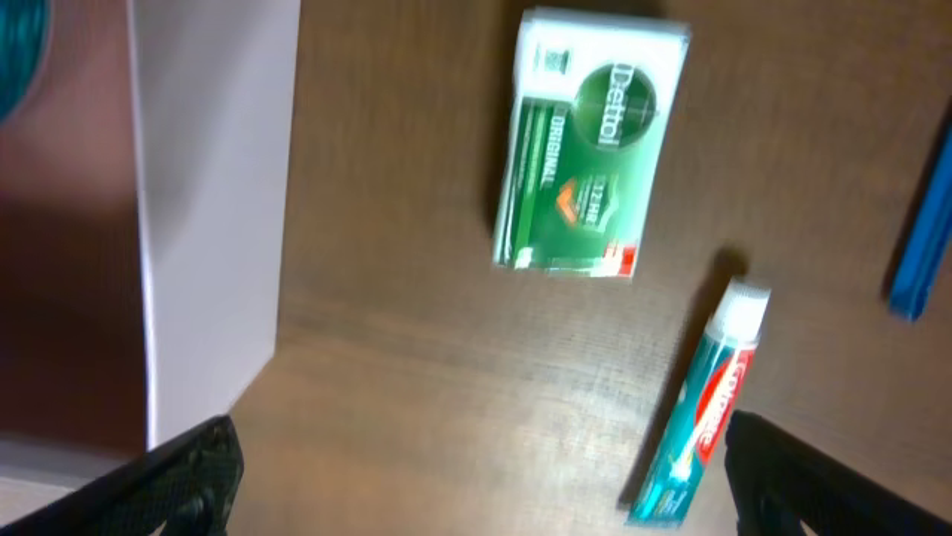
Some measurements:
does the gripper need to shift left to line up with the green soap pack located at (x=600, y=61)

No

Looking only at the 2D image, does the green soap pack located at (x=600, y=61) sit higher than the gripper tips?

Yes.

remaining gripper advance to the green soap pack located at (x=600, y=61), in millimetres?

Close to 103 mm.

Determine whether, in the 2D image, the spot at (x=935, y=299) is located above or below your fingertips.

The spot at (x=935, y=299) appears above the fingertips in the 2D image.

